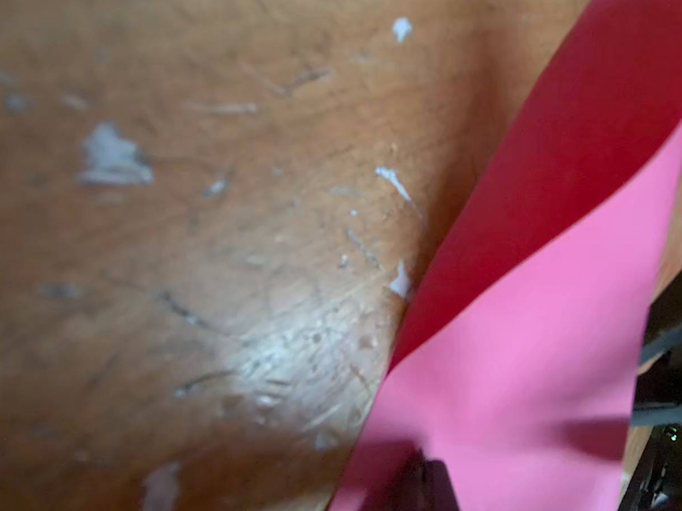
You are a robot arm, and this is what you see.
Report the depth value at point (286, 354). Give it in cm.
7.0 centimeters
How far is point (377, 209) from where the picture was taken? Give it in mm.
77 millimeters
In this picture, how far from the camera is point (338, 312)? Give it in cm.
7.5 centimeters
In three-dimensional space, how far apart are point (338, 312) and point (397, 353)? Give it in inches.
0.8 inches
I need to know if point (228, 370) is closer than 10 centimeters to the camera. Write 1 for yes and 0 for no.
1
